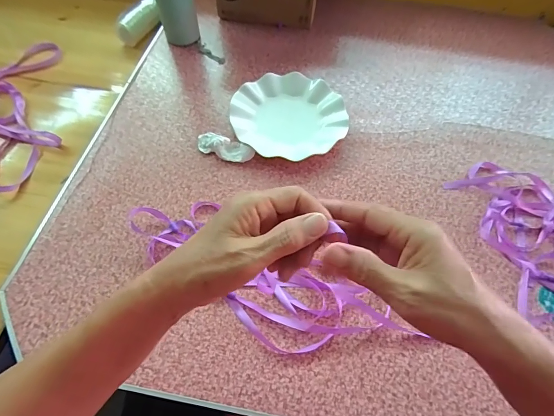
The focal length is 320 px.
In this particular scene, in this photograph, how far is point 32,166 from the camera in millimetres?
516

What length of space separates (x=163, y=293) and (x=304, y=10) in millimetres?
609

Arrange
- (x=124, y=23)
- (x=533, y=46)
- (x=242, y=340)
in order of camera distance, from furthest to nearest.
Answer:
(x=533, y=46) → (x=124, y=23) → (x=242, y=340)

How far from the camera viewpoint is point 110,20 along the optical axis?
0.76 m

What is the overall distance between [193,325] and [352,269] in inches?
9.18

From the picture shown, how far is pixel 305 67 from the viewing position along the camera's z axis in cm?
60.6

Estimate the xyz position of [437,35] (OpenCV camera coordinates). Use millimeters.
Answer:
(331, -356, 667)

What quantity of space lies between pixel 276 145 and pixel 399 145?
199mm

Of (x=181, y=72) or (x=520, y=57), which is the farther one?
(x=520, y=57)

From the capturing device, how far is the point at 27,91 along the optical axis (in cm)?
57.3

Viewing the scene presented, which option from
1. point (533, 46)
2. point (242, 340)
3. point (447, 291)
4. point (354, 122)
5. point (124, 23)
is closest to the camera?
point (447, 291)

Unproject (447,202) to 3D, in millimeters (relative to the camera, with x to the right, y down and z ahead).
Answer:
(248, -8, 470)

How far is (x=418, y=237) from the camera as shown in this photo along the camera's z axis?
21.8 cm

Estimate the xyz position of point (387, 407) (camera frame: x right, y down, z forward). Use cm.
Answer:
(11.6, 20.9, 33.8)

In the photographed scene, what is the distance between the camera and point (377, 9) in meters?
0.72

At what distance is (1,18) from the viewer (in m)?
0.69

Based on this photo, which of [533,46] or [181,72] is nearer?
[181,72]

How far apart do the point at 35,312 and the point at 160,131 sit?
29.5 centimetres

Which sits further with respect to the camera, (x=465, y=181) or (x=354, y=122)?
(x=354, y=122)

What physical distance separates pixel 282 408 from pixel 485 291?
0.776 feet

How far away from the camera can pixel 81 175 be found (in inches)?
18.41

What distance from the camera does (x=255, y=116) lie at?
527mm

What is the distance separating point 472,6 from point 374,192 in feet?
2.00
